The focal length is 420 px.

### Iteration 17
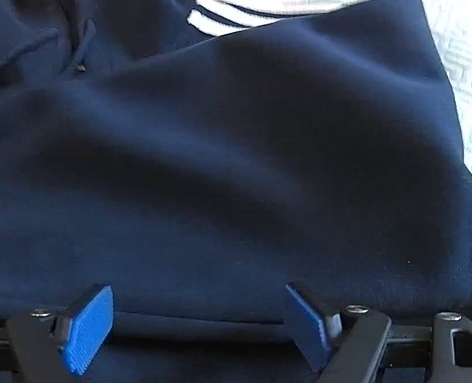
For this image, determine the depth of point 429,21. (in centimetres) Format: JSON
{"estimate_cm": 29.0}

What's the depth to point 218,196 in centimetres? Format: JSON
{"estimate_cm": 16.4}

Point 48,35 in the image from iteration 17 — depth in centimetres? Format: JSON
{"estimate_cm": 28.9}


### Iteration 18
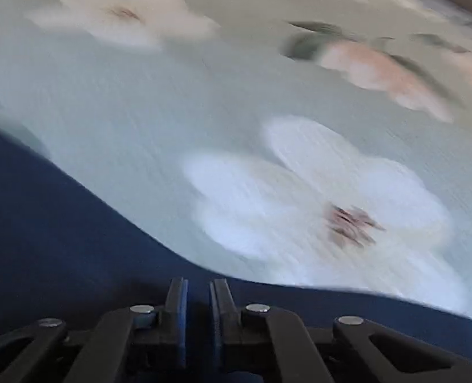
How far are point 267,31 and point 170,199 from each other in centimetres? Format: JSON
{"estimate_cm": 31.4}

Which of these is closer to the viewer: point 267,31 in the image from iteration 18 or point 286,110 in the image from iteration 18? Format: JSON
{"estimate": "point 286,110 in the image from iteration 18"}

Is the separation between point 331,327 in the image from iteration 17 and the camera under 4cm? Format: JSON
{"estimate": false}

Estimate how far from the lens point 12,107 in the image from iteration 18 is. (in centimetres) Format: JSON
{"estimate_cm": 26.1}

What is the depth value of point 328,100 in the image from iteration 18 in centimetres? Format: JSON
{"estimate_cm": 38.4}

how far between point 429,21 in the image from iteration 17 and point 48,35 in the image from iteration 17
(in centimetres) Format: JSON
{"estimate_cm": 29.6}

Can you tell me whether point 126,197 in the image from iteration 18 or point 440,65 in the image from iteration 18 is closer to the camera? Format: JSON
{"estimate": "point 126,197 in the image from iteration 18"}

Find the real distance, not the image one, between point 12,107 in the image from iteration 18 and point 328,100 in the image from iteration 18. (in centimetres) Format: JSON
{"estimate_cm": 27.1}

